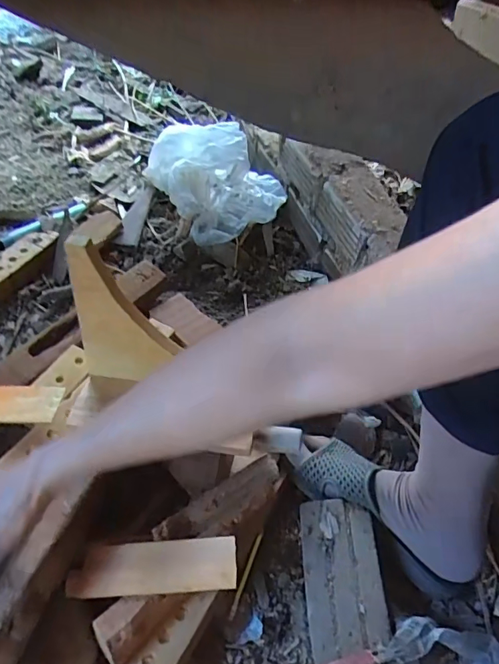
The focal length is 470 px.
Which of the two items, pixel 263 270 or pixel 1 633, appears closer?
pixel 1 633

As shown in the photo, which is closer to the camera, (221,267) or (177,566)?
(177,566)

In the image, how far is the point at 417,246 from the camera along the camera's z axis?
0.751ft

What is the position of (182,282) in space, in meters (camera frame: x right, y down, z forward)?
(-0.112, -0.083, 0.784)

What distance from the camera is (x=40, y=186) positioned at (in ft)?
2.87

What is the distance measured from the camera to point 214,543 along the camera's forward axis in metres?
0.45

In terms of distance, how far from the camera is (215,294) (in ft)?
2.55

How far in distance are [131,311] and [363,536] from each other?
1.115ft

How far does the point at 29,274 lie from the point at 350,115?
0.53 m

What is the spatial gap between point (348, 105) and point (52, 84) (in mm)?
1005

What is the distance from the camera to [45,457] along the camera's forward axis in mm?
333

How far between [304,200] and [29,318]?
1.641 feet

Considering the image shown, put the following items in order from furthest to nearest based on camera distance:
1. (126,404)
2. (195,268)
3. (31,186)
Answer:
1. (31,186)
2. (195,268)
3. (126,404)

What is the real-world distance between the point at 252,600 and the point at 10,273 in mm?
548

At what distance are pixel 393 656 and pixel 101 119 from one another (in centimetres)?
108.2

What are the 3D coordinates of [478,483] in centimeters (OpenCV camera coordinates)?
(21.7, 14.4, 44.8)

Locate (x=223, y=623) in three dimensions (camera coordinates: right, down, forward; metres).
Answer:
(-0.026, 0.293, 0.475)

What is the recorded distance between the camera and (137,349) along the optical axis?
53.8 cm

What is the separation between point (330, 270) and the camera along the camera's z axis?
2.637ft

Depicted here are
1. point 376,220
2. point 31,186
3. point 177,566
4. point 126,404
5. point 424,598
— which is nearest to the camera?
point 126,404

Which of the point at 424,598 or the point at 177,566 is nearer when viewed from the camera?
the point at 177,566

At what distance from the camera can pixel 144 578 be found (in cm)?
43.9

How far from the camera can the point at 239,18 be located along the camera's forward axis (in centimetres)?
34.7
